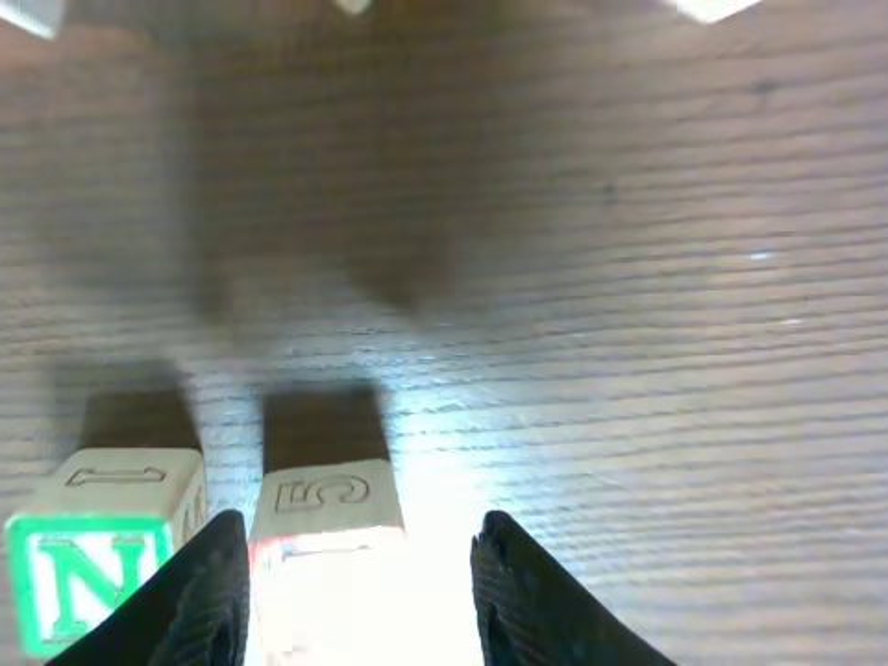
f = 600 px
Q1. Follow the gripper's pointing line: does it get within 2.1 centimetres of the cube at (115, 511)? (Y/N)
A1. N

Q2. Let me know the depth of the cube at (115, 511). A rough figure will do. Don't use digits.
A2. Eleven centimetres

